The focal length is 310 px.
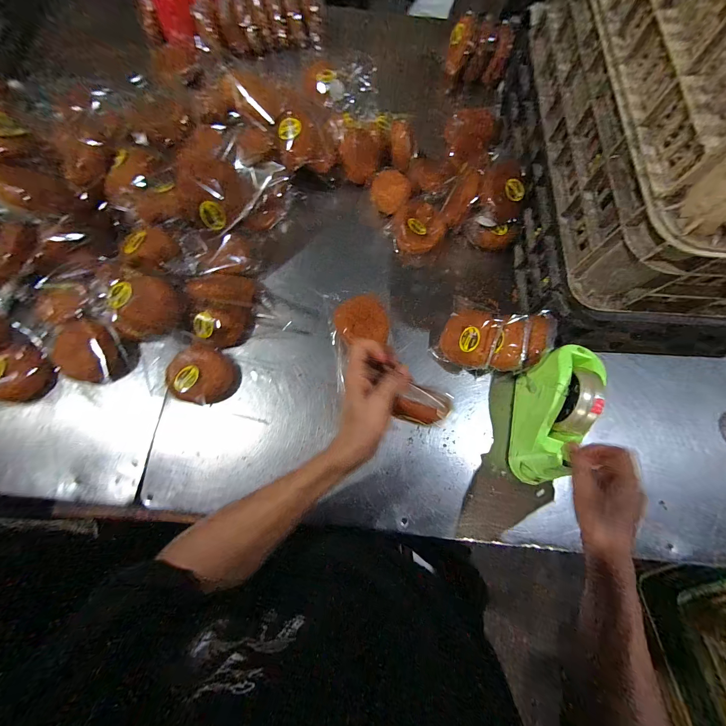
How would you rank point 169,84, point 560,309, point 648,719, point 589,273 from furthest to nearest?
point 169,84
point 560,309
point 589,273
point 648,719

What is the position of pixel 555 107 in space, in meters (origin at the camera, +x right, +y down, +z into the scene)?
(0.305, -0.404, 0.488)

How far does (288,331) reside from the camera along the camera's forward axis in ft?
1.77

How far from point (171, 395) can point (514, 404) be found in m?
0.57

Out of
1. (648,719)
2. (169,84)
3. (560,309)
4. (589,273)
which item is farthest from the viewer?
(169,84)

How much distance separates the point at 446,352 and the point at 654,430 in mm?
375

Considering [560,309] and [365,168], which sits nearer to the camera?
[560,309]

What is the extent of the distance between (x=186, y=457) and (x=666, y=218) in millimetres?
672

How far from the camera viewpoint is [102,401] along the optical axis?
0.50m

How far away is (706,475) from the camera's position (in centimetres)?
50.4

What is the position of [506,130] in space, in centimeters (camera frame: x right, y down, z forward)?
(31.2, -50.6, 67.1)

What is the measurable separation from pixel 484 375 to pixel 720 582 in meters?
1.15

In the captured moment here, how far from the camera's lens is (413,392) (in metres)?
0.33

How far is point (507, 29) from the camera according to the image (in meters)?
0.68

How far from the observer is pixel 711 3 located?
0.934 ft

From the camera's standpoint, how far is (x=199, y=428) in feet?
1.63

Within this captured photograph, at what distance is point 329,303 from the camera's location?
1.820ft

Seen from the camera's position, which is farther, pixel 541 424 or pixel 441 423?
pixel 441 423

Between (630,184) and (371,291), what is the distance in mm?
367

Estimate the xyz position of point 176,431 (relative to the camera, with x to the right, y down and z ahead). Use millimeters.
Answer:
(-299, 110, 495)

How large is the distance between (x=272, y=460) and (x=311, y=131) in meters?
0.58

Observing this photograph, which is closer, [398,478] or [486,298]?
[398,478]

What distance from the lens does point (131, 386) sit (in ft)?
1.68
